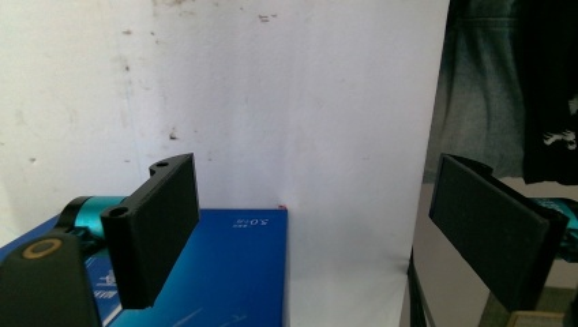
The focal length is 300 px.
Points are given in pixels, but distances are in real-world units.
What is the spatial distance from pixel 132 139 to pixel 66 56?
0.10 meters

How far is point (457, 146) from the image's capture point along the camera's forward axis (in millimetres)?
403

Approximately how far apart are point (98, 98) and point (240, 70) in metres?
0.14

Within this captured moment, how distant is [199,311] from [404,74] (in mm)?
261

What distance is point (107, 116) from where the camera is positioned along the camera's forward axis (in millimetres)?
295

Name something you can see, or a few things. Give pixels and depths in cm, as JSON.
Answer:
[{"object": "blue box", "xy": [233, 273], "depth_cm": 22.6}]

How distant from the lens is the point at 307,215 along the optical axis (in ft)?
1.08

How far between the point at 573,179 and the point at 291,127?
1.377 feet

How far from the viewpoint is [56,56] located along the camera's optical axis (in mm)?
277

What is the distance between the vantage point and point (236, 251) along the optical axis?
25.2cm

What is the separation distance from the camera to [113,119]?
0.30 meters

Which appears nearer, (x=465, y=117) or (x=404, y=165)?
(x=404, y=165)

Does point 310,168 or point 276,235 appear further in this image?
point 310,168

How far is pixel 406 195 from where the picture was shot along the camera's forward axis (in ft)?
1.05

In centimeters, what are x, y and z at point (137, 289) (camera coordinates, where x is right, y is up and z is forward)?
(-3.7, -3.0, 7.1)

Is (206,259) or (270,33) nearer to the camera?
(206,259)

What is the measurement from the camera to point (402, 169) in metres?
0.31

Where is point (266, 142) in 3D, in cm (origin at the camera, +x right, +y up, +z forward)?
(-2.3, 2.2, 30.2)
